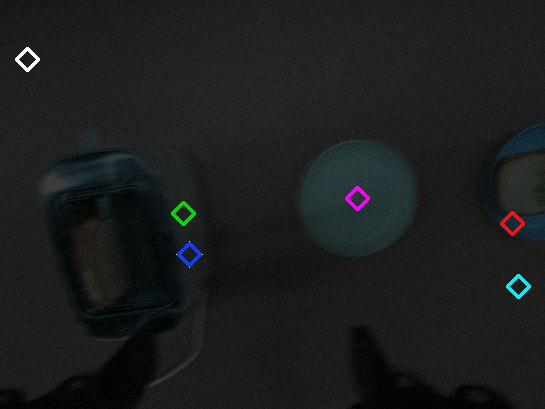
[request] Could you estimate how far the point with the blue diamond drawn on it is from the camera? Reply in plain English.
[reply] About 0.453 m from the camera.
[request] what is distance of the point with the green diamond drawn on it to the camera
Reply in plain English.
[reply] I'd say 0.454 m.
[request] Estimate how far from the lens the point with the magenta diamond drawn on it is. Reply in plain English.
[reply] Depth: 0.573 m.
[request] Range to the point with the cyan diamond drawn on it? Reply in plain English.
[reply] Close to 0.607 m.
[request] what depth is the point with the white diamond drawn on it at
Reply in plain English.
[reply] About 0.538 m from the camera.
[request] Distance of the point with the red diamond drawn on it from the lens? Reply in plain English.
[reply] About 0.573 m from the camera.
